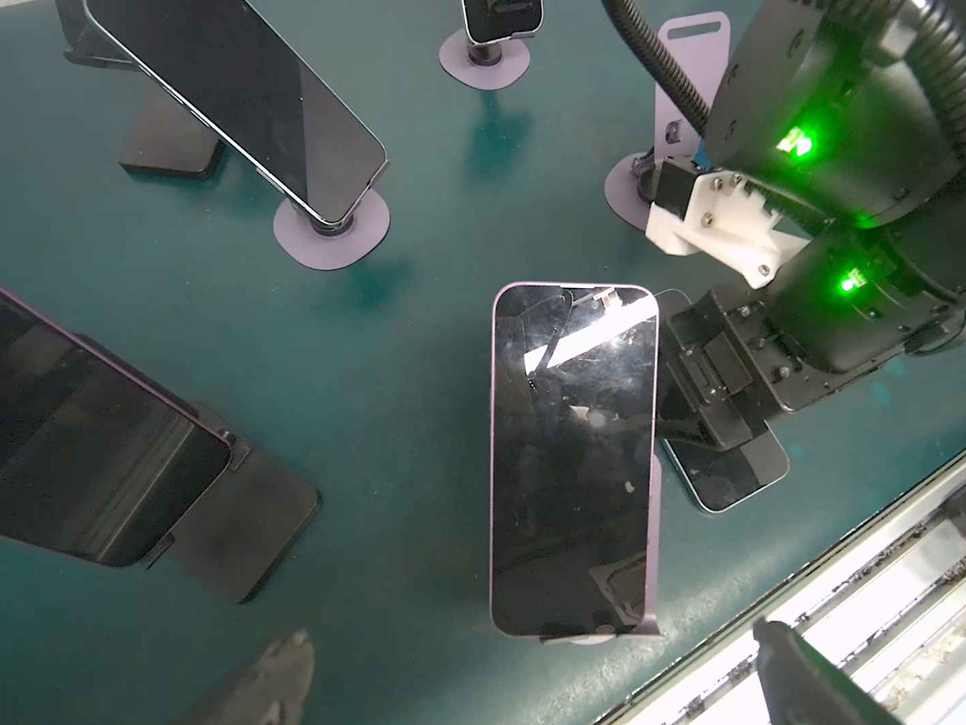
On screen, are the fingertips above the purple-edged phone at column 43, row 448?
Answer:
No.
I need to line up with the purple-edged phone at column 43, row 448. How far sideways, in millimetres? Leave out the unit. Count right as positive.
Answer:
-191
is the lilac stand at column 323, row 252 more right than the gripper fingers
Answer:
No.
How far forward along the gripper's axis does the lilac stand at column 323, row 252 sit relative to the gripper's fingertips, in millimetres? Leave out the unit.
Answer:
294
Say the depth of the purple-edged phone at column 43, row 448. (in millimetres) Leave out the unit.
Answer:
180
